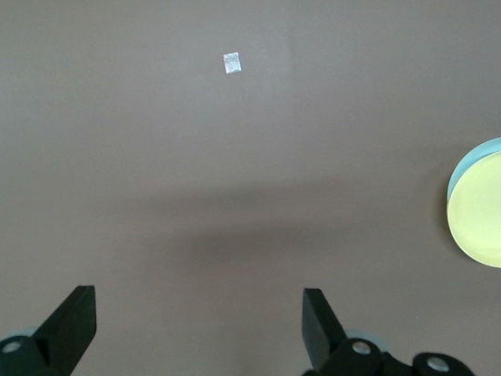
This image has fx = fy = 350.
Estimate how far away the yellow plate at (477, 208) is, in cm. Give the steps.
True size: about 16.2 cm
Opposite edges: (478, 160), (478, 261)
Size in the image = 261 - 160 = 101 px
Depth = focal length * true size / size in the image = 350 * 16.2 / 101 = 56.1 cm
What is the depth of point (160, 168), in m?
0.581
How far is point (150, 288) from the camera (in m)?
0.612
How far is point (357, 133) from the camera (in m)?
0.555
